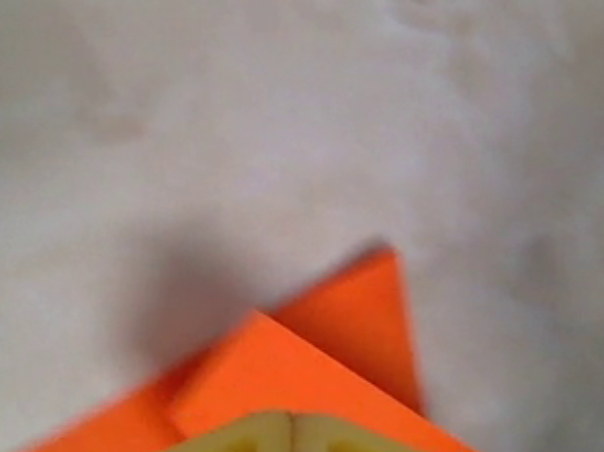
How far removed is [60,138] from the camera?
13.4 cm

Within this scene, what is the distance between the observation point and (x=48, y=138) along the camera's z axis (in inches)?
5.21

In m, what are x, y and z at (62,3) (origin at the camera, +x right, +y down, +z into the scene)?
(-0.040, -0.037, 0.131)

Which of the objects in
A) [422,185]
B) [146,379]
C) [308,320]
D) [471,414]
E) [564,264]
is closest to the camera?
[146,379]

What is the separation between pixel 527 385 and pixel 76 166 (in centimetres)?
15.9

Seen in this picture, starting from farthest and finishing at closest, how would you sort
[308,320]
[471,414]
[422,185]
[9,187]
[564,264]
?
[564,264], [471,414], [422,185], [308,320], [9,187]

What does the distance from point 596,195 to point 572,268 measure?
2.6 cm

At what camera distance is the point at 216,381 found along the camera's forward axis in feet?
0.513

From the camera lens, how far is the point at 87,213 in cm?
13.9

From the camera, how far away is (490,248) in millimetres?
222

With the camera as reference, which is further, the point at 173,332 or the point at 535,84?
the point at 535,84

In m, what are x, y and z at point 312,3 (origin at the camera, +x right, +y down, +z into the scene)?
(0.002, -0.048, 0.169)

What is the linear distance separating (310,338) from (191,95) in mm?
60

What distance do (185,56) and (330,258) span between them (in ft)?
0.189

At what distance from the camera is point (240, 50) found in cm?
15.8

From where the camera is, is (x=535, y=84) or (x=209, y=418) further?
(x=535, y=84)

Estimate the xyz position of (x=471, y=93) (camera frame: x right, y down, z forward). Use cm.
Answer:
(4.5, -3.5, 21.1)

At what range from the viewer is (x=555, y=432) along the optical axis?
256 millimetres

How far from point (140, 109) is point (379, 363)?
87mm

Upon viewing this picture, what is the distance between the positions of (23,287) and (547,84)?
0.538 feet

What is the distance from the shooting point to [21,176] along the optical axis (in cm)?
13.0

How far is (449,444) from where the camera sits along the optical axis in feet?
0.686

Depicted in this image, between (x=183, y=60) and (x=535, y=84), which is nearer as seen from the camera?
(x=183, y=60)
